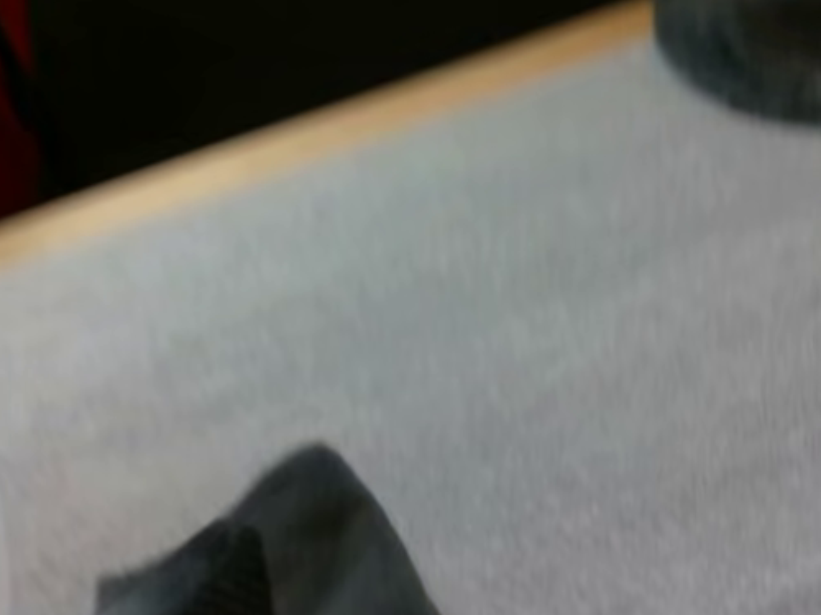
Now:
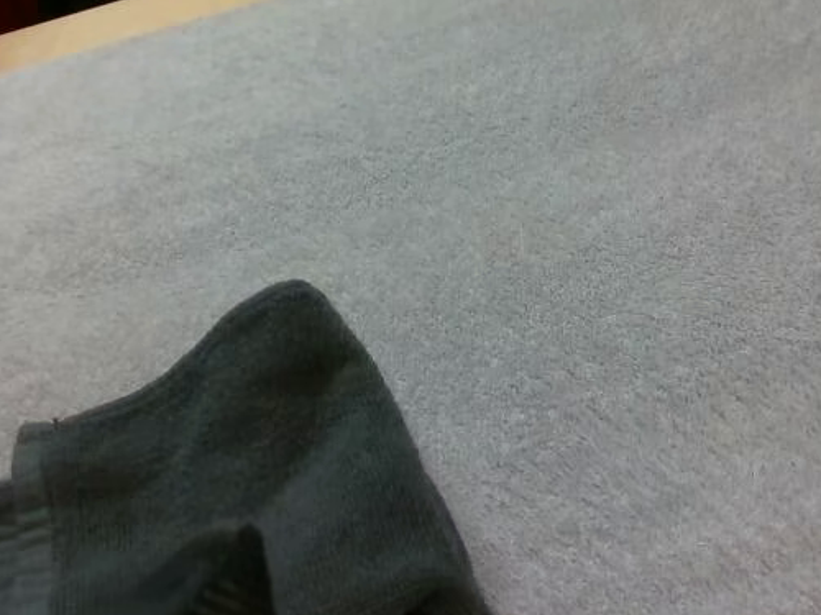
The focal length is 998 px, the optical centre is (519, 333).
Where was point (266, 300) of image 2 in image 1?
[293, 466]
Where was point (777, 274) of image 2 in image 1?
[701, 410]
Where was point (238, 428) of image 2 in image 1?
[276, 572]
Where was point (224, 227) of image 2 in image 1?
[244, 390]
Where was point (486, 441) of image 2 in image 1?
[475, 566]
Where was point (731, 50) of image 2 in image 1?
[657, 213]
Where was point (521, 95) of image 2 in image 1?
[486, 260]
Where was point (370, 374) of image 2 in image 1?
[379, 521]
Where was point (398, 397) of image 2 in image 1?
[400, 533]
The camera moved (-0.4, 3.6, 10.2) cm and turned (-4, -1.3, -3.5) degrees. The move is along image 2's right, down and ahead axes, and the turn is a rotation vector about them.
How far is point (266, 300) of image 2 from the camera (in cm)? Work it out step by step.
In image 1: (293, 466)
Lens distortion: small
Corrected for the turn = (293, 466) rotated by (4, 1.3, 3.5) degrees = (313, 382)
Shift in y = 382 - 300 = 82 px
Pixels from centre = 382 - 333 = 49 px
Depth = (focal length * move down - pixels from centre * move ahead) / shift = (998 * 3.6 - 49 * 10.2) / 82 = (3592.8 - 499.8) / 82 = 3093 / 82 = 37.7 cm
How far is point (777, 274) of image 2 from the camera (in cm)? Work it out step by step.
In image 1: (701, 410)
Lens distortion: small
Corrected for the turn = (701, 410) rotated by (4, 1.3, 3.5) degrees = (721, 352)
Shift in y = 352 - 274 = 78 px
Pixels from centre = 352 - 333 = 19 px
Depth = (focal length * move down - pixels from centre * move ahead) / shift = (998 * 3.6 - 19 * 10.2) / 78 = (3592.8 - 193.8) / 78 = 3399 / 78 = 43.6 cm
